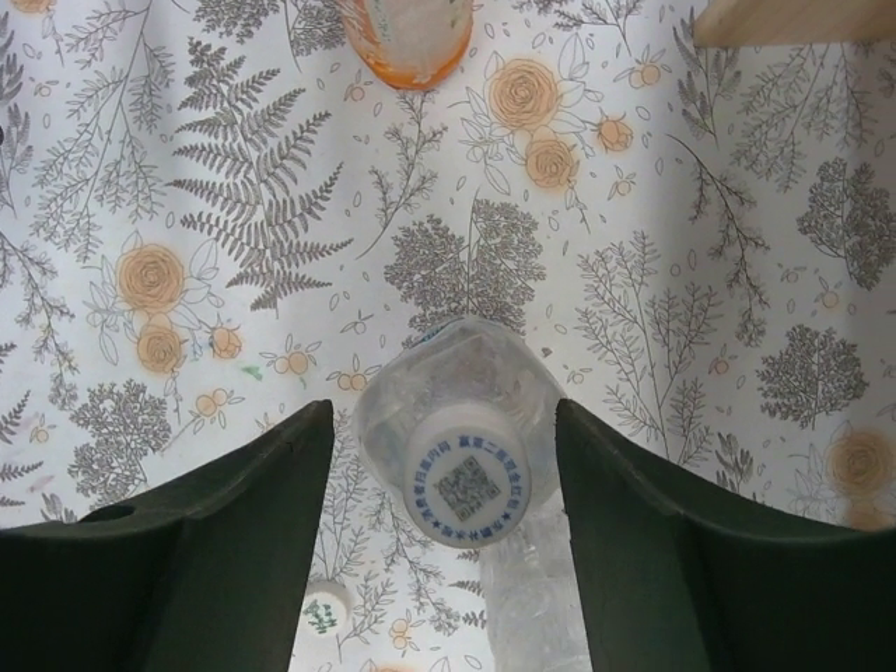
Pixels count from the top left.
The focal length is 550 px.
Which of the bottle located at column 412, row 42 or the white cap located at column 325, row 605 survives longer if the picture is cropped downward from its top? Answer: the white cap
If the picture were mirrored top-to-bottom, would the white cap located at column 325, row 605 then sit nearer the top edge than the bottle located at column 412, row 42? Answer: yes
